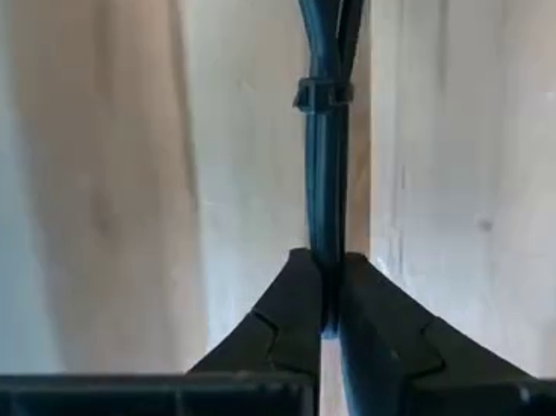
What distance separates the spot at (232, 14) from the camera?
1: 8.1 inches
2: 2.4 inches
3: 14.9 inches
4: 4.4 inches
4: 4.4 inches
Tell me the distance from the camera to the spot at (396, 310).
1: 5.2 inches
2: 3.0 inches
2: 3.0 inches
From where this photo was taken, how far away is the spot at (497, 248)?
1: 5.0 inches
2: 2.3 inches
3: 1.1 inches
1: 5.0 inches
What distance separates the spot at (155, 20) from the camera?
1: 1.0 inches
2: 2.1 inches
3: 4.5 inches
3: 4.5 inches
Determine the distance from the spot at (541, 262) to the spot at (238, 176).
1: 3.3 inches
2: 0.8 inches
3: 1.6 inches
1: 3.3 inches
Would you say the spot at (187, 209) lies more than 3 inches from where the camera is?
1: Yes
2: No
1: Yes
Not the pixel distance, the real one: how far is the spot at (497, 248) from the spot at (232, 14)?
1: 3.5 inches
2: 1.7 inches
1: 3.5 inches
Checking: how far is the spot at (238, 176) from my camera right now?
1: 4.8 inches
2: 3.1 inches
1: 4.8 inches
